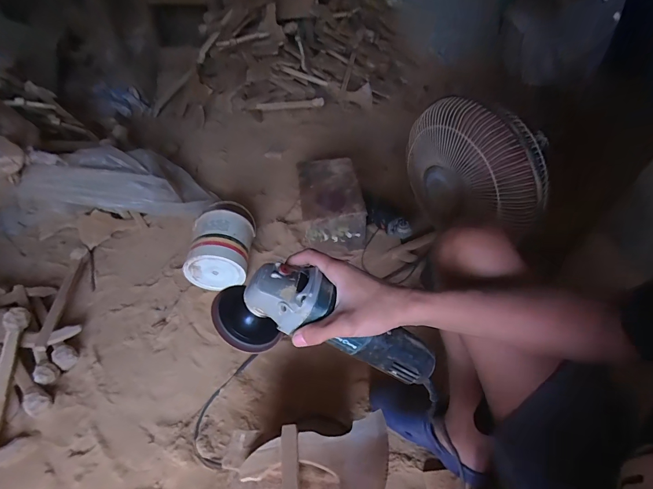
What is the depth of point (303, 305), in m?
0.36
